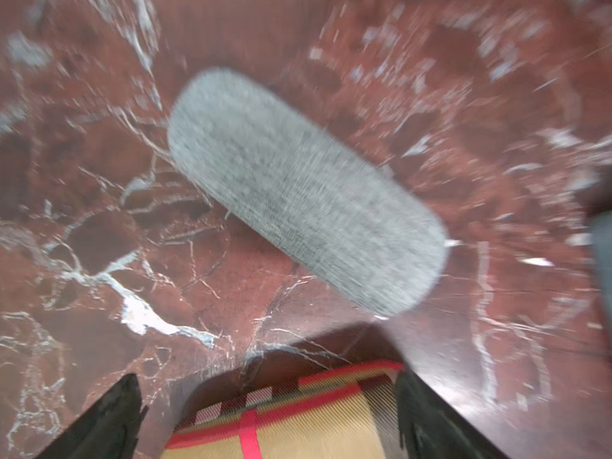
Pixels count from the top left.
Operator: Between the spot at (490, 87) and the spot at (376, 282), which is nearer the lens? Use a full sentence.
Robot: In the comparison between the spot at (376, 282) and the spot at (490, 87), the closer to the camera is the spot at (376, 282).
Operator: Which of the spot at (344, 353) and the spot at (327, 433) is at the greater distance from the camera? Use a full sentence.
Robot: Between the spot at (344, 353) and the spot at (327, 433), the more distant from the lens is the spot at (344, 353).
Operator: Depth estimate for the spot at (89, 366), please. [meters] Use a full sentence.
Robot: From the lens, the spot at (89, 366) is about 0.175 m away.
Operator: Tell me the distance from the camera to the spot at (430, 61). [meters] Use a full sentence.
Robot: As far as I can tell, the spot at (430, 61) is 0.178 m from the camera.
